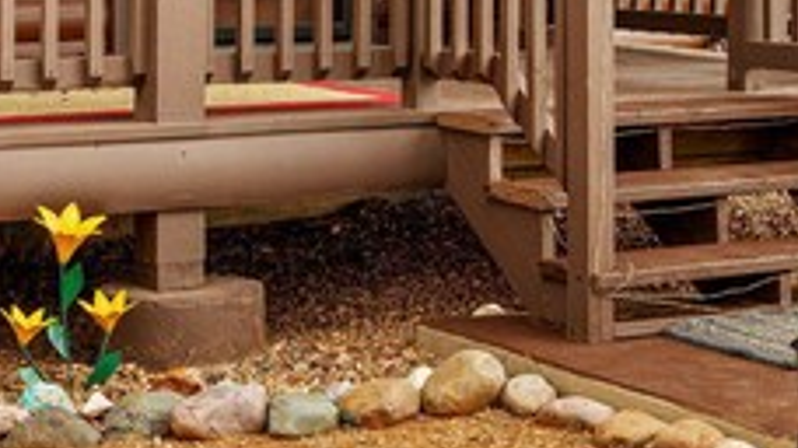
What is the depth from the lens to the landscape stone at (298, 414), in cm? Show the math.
Edge pixels: (266, 414), (340, 414)
Real size across the line of sight: about 18.4 cm
Size in pixels = 340 - 266 = 74 px
Focal length: about 2250 px
Distance from the camera = focal length * real size / size in pixels = 2250 * 18.4 / 74 = 559.5 cm
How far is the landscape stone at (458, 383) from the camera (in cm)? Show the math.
Edge pixels: (424, 382), (506, 382)
Real size across the line of sight: about 21.0 cm
Size in pixels = 506 - 424 = 82 px
Distance from the camera = focal length * real size / size in pixels = 2250 * 21.0 / 82 = 576.2 cm
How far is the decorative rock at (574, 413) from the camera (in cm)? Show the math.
Edge pixels: (544, 406), (607, 420)
Real size across the line of sight: about 16.0 cm
Size in pixels = sqrt((607 - 544)^2 + (420 - 406)^2) = 65 px
Distance from the camera = focal length * real size / size in pixels = 2250 * 16.0 / 65 = 553.8 cm
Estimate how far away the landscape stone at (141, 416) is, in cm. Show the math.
Edge pixels: (103, 435), (181, 394)
Real size across the line of sight: about 22.2 cm
Size in pixels = sqrt((181 - 103)^2 + (435 - 394)^2) = 88 px
Distance from the camera = focal length * real size / size in pixels = 2250 * 22.2 / 88 = 567.6 cm
